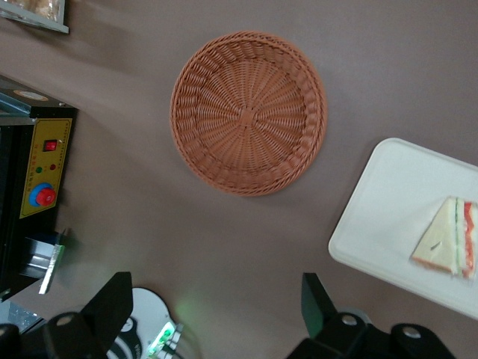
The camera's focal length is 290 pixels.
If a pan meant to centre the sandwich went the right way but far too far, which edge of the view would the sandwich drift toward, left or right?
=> left
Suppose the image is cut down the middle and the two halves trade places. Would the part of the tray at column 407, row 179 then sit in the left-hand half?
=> yes
